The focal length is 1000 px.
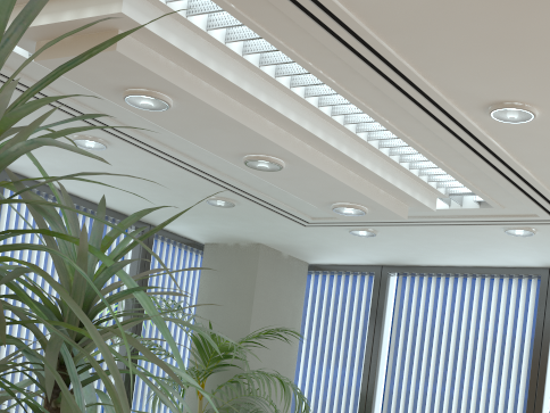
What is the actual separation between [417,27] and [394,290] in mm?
5142

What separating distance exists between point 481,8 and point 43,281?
476cm

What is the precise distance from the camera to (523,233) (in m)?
6.90

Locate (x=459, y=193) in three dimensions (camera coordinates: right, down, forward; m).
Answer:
(1.15, -0.07, 6.32)

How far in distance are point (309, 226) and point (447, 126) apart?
2.74m

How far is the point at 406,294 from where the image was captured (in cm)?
881

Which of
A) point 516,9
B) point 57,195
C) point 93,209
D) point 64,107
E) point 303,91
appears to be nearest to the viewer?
point 57,195

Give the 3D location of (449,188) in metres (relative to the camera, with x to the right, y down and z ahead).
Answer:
(1.08, -0.11, 6.30)

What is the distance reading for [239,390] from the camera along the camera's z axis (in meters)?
8.35

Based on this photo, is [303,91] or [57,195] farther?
[303,91]

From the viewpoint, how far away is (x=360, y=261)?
8822 millimetres

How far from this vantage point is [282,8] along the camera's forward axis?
13.0 feet

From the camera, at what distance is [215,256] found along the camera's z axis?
884cm

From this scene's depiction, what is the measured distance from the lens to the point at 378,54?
4.28 m

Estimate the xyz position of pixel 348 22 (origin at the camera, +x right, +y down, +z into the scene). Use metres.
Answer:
(0.28, -0.69, 4.01)

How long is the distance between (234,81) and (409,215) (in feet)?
8.80

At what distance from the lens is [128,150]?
20.6 ft

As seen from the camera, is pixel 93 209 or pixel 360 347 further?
pixel 360 347

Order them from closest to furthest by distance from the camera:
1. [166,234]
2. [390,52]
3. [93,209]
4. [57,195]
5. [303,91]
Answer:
[57,195], [390,52], [303,91], [93,209], [166,234]

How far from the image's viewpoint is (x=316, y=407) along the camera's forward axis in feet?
29.7

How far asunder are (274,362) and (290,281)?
746mm

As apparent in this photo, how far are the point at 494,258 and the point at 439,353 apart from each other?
3.45ft

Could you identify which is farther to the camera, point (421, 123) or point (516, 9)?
point (421, 123)
